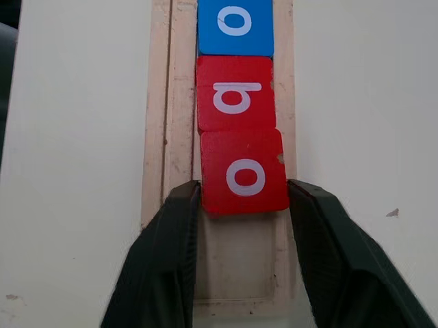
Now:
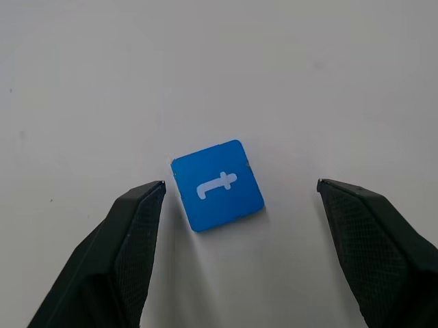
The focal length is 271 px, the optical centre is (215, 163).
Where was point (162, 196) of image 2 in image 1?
on the gripper
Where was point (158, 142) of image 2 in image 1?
out of view
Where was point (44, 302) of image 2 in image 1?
on the gripper
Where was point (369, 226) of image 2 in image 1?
on the gripper
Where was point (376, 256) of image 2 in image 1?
on the gripper
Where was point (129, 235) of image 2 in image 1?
on the gripper
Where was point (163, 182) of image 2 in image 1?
on the gripper
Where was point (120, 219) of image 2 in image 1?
on the gripper
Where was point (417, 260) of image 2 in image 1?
on the gripper
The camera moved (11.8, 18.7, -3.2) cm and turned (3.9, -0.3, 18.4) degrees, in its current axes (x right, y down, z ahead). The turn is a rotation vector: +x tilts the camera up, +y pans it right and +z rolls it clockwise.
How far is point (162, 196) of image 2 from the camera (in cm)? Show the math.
Match in image 1: it moves with the camera, so can't triangulate
Depth: about 10.0 cm
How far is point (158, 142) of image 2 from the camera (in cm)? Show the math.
Match in image 1: out of view, so can't triangulate
Depth: about 12.0 cm
